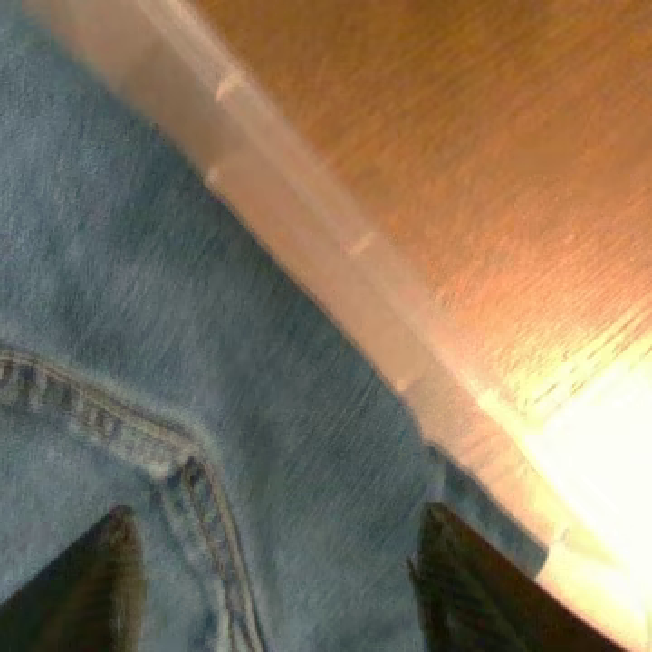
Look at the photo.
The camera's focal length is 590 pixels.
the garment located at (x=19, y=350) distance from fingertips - 19.6 centimeters
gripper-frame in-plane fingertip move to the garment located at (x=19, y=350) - left 11.4 centimeters, down 4.8 centimeters
